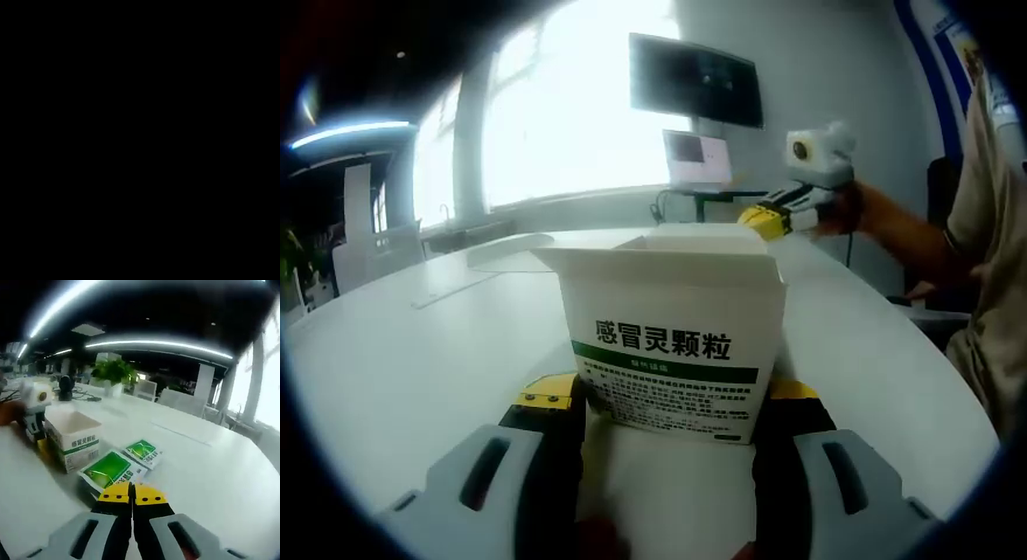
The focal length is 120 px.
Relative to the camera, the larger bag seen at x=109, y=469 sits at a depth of six inches.
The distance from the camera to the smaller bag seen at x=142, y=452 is nine inches.
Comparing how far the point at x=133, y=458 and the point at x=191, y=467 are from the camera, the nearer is the point at x=133, y=458.
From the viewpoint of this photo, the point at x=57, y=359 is one hundred fifty-six inches away.
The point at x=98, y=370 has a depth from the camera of thirty-four inches.
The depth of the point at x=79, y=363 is one hundred seventy inches.
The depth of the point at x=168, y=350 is one hundred forty-eight inches.
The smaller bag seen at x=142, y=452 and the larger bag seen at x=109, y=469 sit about four inches from each other.
